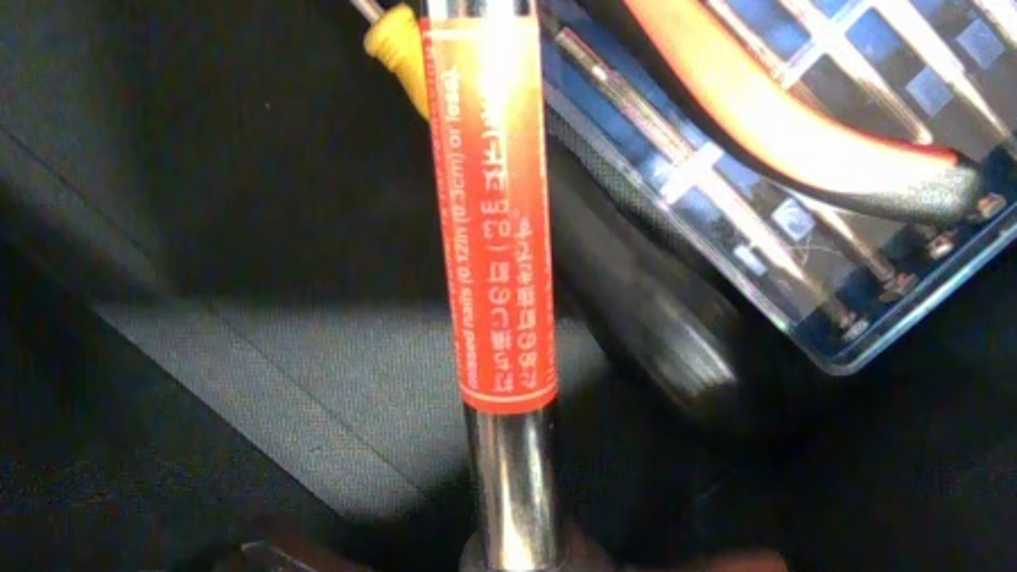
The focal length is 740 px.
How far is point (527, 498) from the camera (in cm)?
7.7
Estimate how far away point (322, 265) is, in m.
0.14
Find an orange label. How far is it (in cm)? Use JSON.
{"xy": [484, 68], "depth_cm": 6.0}
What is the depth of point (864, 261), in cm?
11.1
